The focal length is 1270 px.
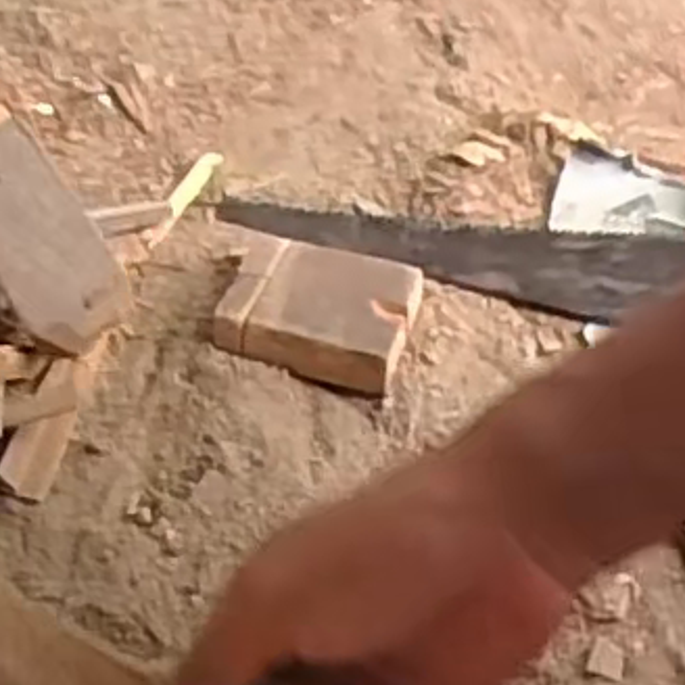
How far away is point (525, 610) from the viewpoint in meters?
0.32

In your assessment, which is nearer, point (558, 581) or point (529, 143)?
point (558, 581)

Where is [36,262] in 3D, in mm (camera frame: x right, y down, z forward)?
(-145, -38, 605)

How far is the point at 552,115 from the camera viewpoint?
776 mm

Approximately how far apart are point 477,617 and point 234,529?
0.27 metres

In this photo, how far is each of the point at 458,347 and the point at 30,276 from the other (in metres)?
0.21

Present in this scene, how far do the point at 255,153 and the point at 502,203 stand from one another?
0.15 metres

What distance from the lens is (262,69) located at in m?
0.83

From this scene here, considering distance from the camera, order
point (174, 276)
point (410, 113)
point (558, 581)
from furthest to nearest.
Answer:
point (410, 113), point (174, 276), point (558, 581)

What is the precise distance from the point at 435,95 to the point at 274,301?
22.3 cm

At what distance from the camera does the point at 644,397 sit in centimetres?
31.3

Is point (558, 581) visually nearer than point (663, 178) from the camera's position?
Yes

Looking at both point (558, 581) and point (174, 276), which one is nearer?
point (558, 581)

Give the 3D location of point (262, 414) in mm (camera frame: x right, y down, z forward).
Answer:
(-39, 35, 618)

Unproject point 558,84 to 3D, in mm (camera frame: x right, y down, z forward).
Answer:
(132, -157, 809)

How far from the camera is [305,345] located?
0.63 meters

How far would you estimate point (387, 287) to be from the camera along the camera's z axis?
0.65m

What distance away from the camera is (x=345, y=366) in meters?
0.63

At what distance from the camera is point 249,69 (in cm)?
83.2

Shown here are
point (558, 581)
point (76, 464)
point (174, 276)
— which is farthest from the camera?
point (174, 276)

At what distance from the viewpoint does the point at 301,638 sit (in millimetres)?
311

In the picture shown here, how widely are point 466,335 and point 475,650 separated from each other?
13.70 inches

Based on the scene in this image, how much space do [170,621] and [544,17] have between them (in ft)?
1.65
